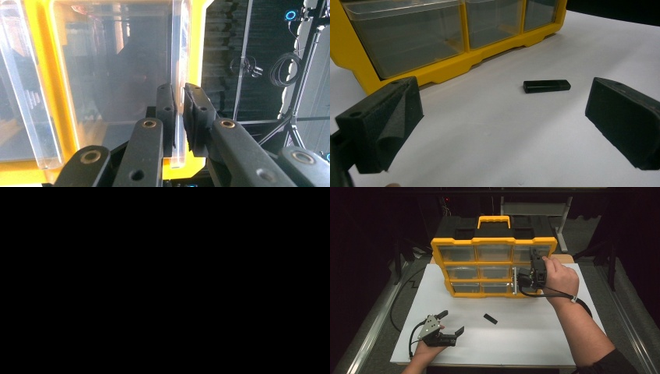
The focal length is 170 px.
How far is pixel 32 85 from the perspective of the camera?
109 mm

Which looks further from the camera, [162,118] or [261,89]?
[261,89]

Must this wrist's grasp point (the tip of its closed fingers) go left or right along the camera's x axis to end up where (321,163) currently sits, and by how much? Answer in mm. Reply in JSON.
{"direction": "right", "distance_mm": 41}

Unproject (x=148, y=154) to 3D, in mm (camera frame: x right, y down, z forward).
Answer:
(-5, 20, 56)

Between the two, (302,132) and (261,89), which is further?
(302,132)

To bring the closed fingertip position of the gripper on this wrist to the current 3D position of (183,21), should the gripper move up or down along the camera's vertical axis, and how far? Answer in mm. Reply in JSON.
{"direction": "up", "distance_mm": 44}

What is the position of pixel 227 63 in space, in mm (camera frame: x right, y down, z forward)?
(759, -359, 2035)

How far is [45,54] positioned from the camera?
10.6cm

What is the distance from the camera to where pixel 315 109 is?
2.293 meters

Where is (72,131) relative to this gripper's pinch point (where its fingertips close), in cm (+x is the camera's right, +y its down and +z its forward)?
(-7.9, 2.2, 1.5)

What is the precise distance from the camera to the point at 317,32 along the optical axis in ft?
3.599

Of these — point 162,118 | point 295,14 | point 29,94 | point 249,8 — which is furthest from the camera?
point 249,8

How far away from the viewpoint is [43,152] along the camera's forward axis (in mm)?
123

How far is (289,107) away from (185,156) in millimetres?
1510

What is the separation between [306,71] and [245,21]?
3.328ft

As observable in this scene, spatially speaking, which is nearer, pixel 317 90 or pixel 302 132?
pixel 317 90

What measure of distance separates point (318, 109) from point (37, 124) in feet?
10.169

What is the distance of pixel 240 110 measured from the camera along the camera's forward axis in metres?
2.242

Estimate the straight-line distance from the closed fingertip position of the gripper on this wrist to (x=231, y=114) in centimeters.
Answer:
229.0

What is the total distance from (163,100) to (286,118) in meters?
1.518

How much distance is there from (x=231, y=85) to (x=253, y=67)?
32.0cm

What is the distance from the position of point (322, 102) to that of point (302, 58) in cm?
163.4

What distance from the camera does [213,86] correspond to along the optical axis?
2.112 metres

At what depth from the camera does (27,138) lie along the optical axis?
0.132m

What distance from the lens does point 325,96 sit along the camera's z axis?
2248mm

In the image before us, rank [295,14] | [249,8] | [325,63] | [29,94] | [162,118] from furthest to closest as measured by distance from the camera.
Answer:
[325,63] > [249,8] > [295,14] > [29,94] > [162,118]

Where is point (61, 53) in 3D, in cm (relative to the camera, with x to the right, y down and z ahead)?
(-6.9, -2.7, 11.3)
